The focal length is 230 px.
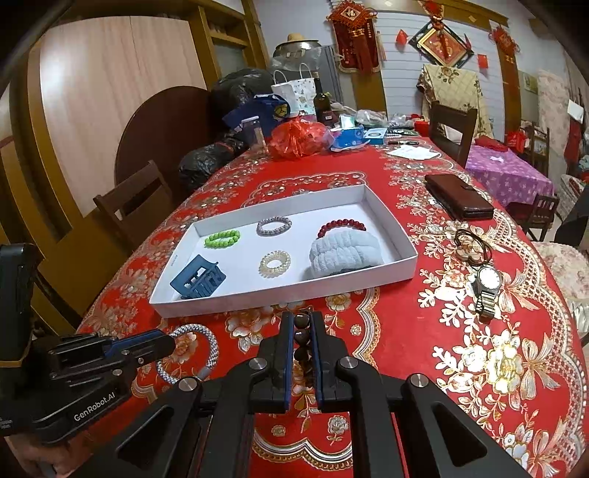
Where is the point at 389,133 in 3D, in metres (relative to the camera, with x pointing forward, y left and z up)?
(0.805, -0.400, 0.549)

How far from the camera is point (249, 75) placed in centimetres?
106.9

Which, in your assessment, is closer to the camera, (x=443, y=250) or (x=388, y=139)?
(x=443, y=250)

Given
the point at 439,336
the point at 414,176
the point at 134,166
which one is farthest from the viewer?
the point at 134,166

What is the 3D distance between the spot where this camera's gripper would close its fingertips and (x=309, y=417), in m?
0.096

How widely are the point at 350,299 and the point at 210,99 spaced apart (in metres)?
1.694

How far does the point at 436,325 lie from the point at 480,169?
175.8 centimetres

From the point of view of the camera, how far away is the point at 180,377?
20.2 cm

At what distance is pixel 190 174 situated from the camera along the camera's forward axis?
88.5 centimetres

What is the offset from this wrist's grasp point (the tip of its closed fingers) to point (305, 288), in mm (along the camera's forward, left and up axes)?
(106, -8, 8)

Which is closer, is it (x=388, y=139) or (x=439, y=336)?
(x=439, y=336)

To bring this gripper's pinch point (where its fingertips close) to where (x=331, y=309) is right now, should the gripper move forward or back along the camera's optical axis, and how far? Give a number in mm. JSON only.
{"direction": "forward", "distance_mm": 106}

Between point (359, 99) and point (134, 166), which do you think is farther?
point (359, 99)

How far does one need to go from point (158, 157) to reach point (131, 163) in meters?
0.167

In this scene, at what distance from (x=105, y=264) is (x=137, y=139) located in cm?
68.8

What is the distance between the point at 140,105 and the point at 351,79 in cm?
226.0

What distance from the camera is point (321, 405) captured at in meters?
0.064

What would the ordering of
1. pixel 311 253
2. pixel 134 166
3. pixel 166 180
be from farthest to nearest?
pixel 166 180 → pixel 134 166 → pixel 311 253

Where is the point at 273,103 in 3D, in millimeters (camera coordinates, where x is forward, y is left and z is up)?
(777, 96, 655)

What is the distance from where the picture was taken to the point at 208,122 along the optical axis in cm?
127.7

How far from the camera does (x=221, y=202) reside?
0.551 m

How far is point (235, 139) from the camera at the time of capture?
1155mm

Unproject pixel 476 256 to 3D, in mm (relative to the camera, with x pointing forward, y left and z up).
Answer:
(229, -235, 6)

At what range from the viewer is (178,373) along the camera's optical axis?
205 mm

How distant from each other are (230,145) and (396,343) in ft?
4.088

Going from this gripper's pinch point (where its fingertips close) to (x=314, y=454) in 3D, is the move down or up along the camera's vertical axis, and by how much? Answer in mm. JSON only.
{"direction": "down", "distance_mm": 113}

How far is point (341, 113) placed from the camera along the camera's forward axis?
0.885m
